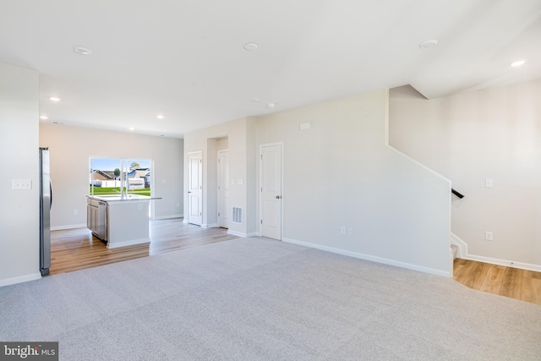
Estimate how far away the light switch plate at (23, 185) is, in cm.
329.3
